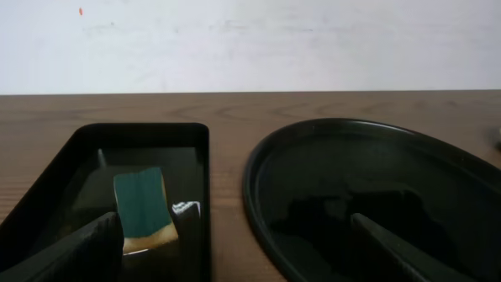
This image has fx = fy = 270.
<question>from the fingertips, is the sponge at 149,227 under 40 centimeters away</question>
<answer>Yes.</answer>
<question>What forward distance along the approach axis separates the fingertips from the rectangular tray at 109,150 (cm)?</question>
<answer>28.5 centimeters.</answer>
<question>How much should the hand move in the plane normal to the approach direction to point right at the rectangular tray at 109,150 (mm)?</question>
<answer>188 millimeters left; 135 millimeters down.</answer>
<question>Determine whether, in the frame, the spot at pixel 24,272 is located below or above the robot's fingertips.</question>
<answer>Below.</answer>
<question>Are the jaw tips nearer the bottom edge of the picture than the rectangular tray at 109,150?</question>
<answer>Yes.</answer>
